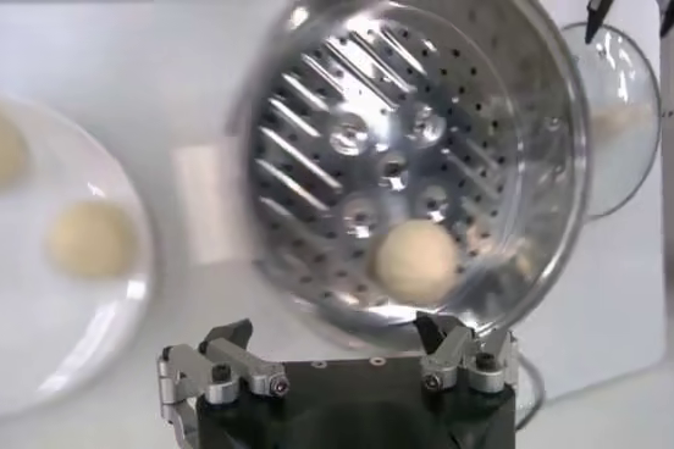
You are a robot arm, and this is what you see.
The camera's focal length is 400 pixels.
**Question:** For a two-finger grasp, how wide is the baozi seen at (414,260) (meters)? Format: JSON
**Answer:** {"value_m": 0.074}

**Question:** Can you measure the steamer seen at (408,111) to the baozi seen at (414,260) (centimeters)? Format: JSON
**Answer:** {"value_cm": 13.6}

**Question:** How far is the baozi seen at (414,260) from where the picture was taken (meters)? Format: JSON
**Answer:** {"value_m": 0.342}

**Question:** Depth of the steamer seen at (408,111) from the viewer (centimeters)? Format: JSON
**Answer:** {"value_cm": 36.7}

